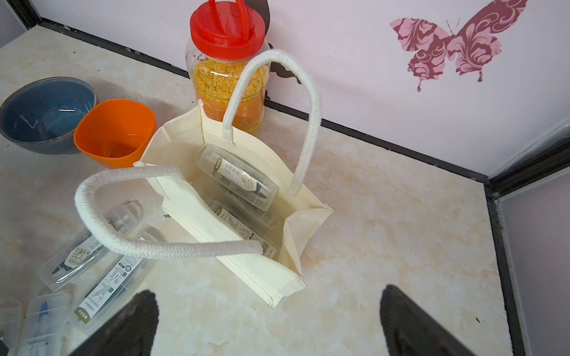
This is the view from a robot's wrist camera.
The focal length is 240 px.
### how far away is the spot at pixel column 400, row 157 from the camera in this shot
Round it.
21 inches.

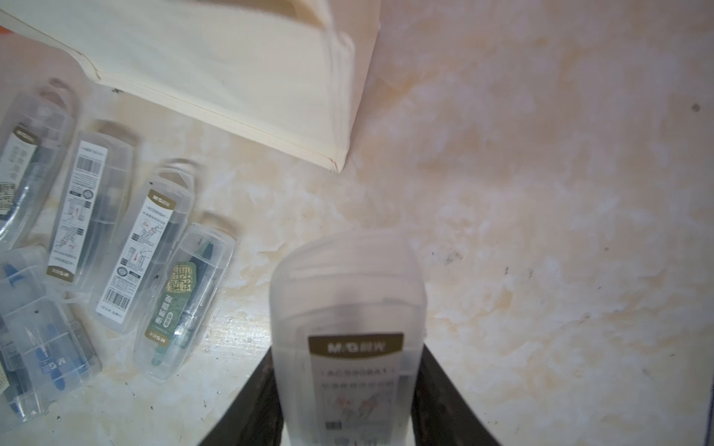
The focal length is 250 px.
### how far away is the spot at pixel column 240, row 224 from the camera in this shot
Round it.
9 inches.

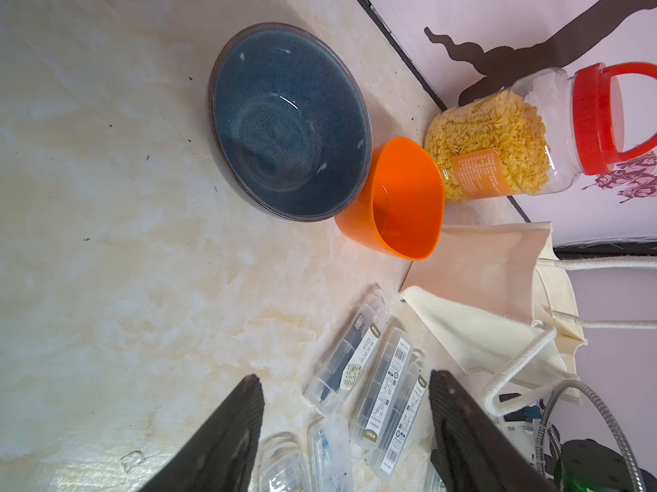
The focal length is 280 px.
### how far away is the spot at pixel column 458, row 325 from the camera in this shot
Round it.
14 inches.

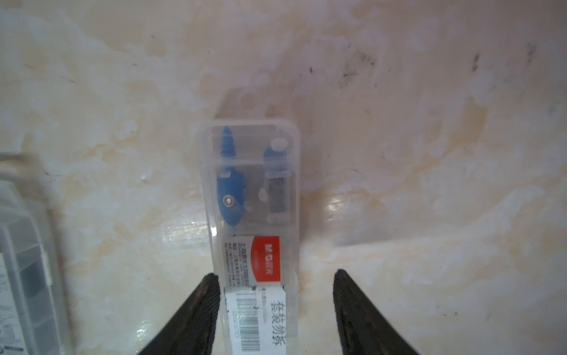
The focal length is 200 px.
### how far away is the spot at pixel column 228, row 97 from the camera in this shot
Round it.
3 inches.

